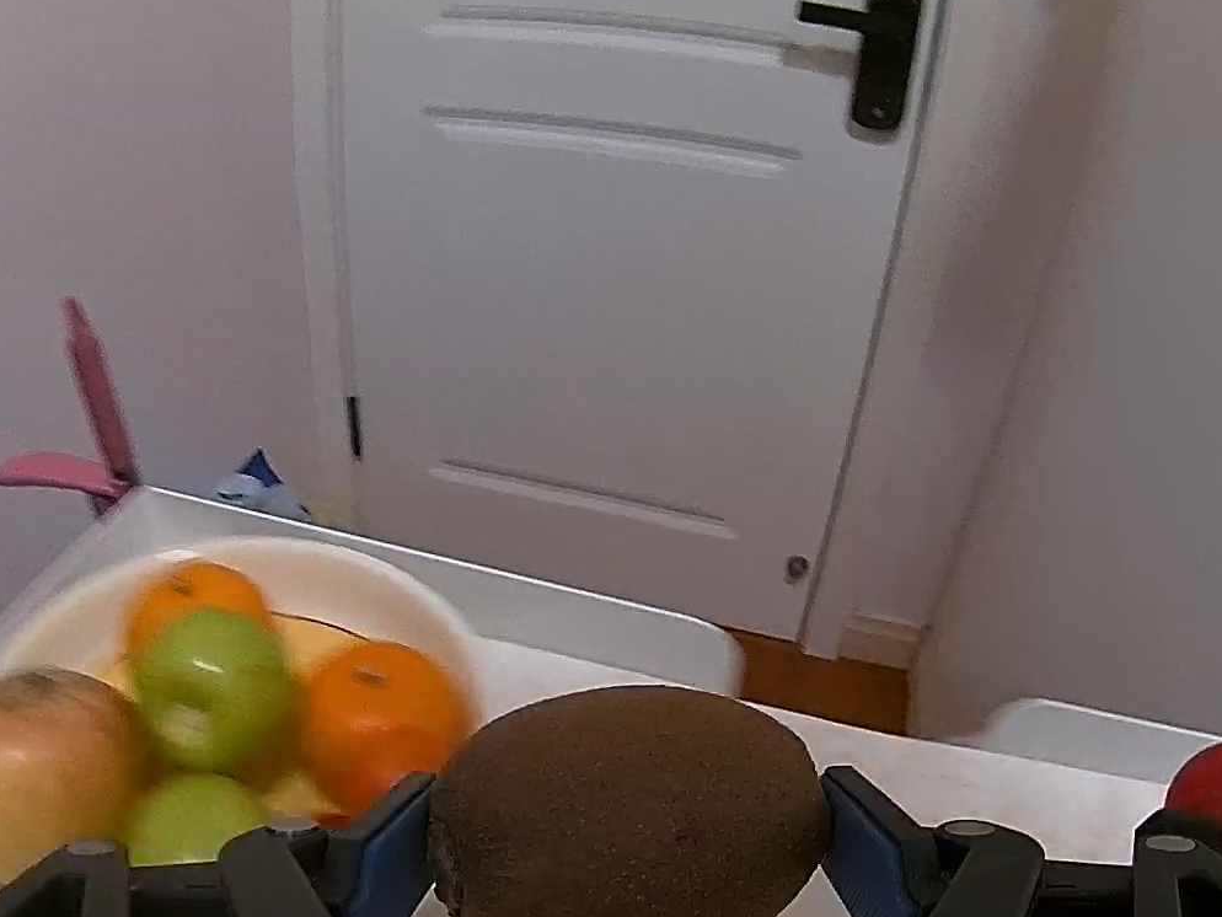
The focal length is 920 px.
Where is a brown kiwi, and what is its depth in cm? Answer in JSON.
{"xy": [634, 836], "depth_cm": 12.1}
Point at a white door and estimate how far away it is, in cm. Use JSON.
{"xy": [634, 221], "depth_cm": 113.2}
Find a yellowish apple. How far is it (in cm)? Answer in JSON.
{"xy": [26, 775], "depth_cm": 20.7}
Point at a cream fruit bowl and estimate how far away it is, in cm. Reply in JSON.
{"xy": [413, 609], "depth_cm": 34.7}
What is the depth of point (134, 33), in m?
0.755
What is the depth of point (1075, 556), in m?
0.788
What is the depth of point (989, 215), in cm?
100.9
